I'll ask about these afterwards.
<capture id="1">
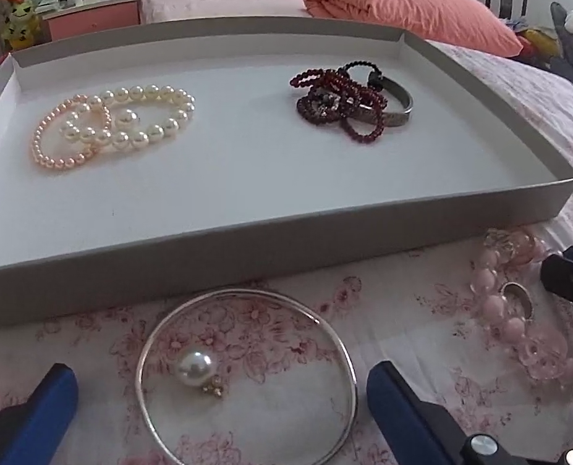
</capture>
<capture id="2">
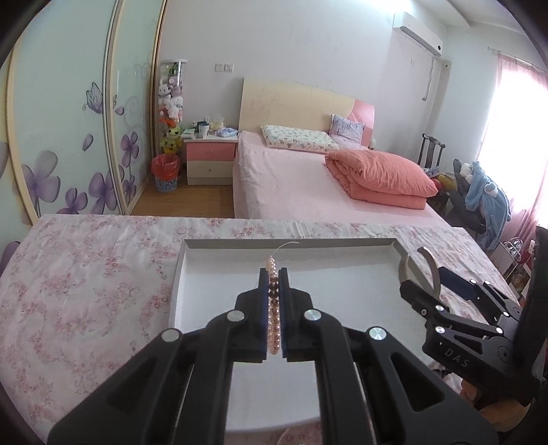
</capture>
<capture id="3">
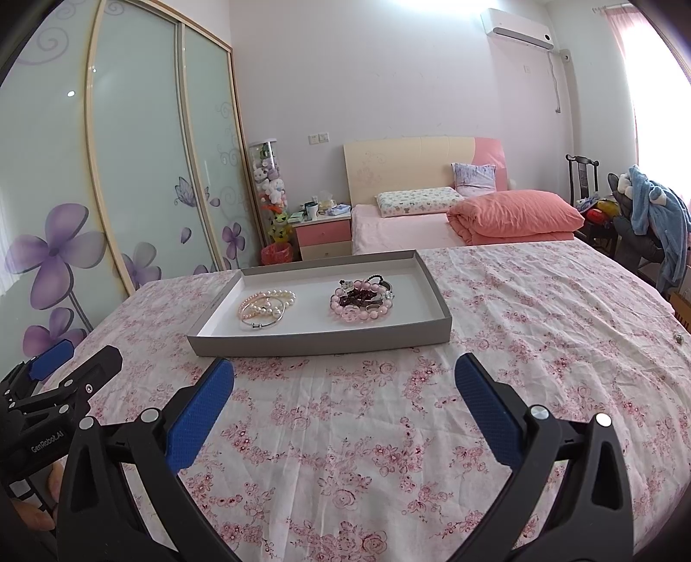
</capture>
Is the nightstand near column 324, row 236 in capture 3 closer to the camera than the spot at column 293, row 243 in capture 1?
nope

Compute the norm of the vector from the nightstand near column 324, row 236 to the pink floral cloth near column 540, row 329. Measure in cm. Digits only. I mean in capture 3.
190.9

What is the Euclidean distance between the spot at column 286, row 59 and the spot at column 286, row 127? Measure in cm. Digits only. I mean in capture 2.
72.6

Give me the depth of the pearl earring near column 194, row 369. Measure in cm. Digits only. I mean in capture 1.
10.4

